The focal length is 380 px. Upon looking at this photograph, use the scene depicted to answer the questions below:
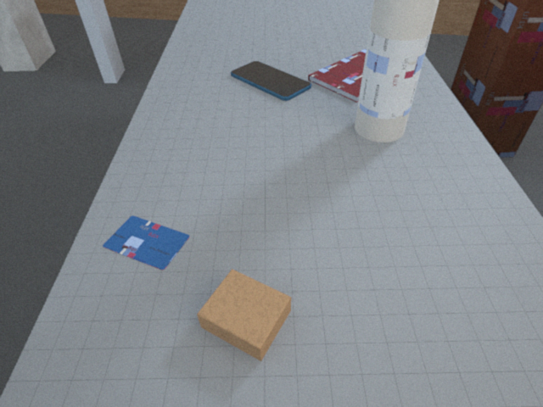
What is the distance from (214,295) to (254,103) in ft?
1.31

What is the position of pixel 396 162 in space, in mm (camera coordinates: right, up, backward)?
(176, 58, -529)

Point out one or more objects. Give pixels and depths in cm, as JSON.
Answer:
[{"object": "box", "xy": [245, 314], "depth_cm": 33.8}, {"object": "phone", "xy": [271, 80], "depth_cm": 69.6}, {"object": "card", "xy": [147, 242], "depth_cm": 43.4}]

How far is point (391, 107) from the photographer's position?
1.716 feet

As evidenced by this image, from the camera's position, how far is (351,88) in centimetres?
66.3

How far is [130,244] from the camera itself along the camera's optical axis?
43.2cm

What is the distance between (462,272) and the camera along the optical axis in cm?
39.5

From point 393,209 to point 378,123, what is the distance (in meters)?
0.15

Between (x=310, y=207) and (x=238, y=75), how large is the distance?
36.8 cm

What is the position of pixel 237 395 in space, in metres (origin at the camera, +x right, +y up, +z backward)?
(-0.029, -0.160, -0.313)

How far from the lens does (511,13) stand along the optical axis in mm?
1556

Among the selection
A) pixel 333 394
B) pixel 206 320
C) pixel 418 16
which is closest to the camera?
pixel 333 394

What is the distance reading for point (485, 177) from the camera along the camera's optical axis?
0.50 meters

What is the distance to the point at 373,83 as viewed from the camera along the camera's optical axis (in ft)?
1.68

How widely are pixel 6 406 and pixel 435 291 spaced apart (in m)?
0.40

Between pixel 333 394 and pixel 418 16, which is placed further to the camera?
pixel 418 16

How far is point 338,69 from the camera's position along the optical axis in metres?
0.72

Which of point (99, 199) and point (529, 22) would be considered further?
point (529, 22)
